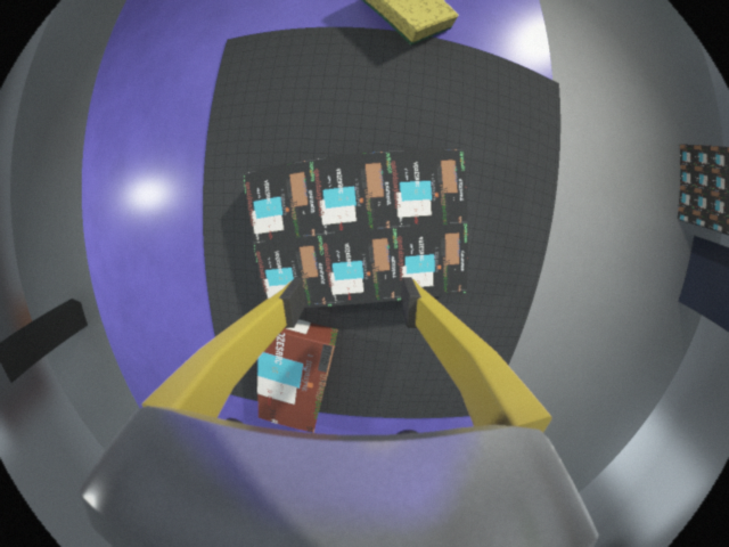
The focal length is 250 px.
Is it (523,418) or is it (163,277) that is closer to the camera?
(523,418)

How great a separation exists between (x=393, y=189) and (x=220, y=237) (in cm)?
18.6

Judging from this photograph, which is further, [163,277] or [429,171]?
[163,277]

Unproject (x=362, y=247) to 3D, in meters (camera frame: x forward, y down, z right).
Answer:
(0.212, -0.021, -0.001)

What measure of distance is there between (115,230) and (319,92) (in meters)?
0.339

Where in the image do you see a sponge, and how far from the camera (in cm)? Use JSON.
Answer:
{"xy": [415, 17], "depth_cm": 14.5}

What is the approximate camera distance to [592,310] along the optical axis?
3.204ft

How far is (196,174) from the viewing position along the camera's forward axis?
0.221 meters

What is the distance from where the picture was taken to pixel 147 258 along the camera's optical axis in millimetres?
250

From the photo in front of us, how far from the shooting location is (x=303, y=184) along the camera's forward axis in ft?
0.642

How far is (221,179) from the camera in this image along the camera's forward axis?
0.222 metres

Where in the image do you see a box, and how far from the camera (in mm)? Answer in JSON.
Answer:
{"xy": [295, 375], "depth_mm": 253}

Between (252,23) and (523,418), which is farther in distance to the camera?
(252,23)

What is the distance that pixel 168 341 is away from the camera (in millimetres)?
290

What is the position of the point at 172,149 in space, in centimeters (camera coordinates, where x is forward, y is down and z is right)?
(21.0, -14.3, -22.2)

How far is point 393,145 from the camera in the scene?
21.3cm

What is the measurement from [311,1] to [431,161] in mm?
238

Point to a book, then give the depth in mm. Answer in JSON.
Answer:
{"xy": [361, 225], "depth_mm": 206}

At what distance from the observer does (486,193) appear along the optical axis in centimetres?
22.4

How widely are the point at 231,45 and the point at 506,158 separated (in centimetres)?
32.4
